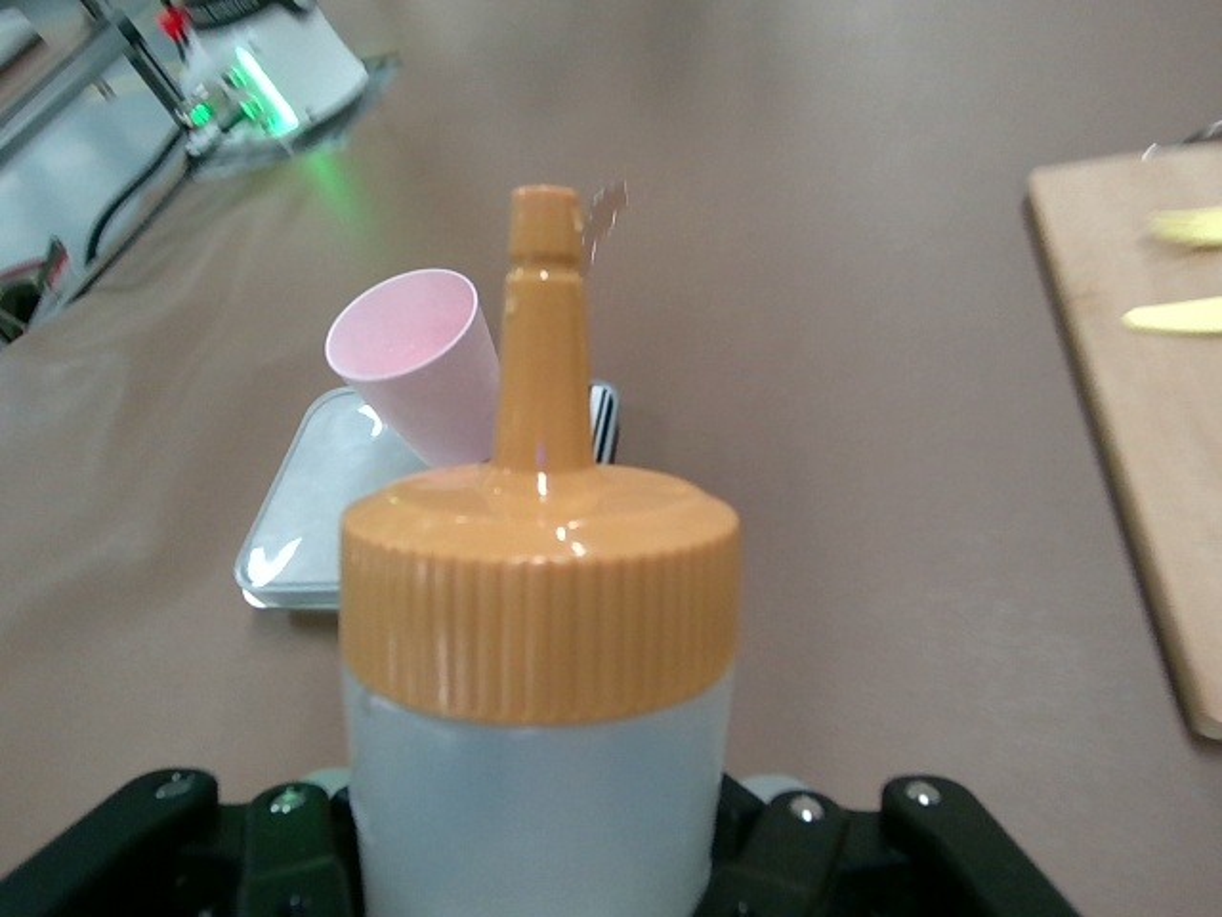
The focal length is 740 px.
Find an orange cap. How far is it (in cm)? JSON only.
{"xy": [537, 587], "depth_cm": 8.6}
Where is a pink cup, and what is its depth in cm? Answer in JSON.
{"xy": [409, 344], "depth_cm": 37.6}
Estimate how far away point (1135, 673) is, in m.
0.28
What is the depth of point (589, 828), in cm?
9.0
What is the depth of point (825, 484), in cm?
36.5
